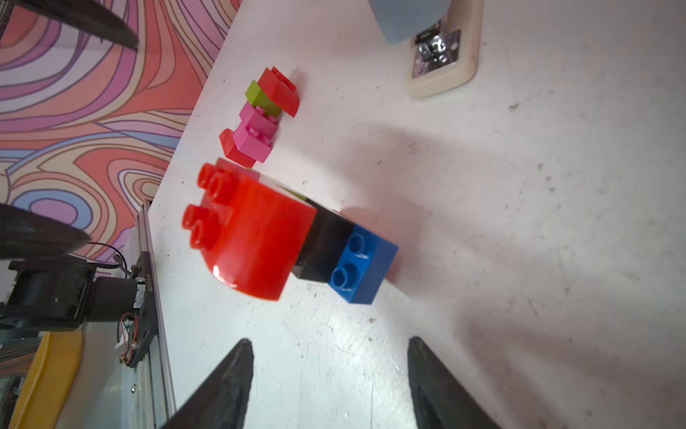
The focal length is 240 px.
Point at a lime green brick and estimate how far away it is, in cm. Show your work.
Pixel: (258, 99)
Edges: (248, 87), (275, 117)
Span in pixels = sqrt((275 - 248)^2 + (117 - 87)^2) = 40 px
True span ≈ 4.5 cm
Depth = focal length * true span / span in pixels = 240 * 4.5 / 40 = 27.0 cm
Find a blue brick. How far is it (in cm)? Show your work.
Pixel: (358, 274)
Edges: (346, 300), (377, 235)
Span in pixels = sqrt((377 - 346)^2 + (300 - 235)^2) = 72 px
True span ≈ 3.1 cm
Depth = focal length * true span / span in pixels = 240 * 3.1 / 72 = 10.3 cm
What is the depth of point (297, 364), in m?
0.169
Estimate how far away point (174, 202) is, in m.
0.457
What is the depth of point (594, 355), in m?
0.085
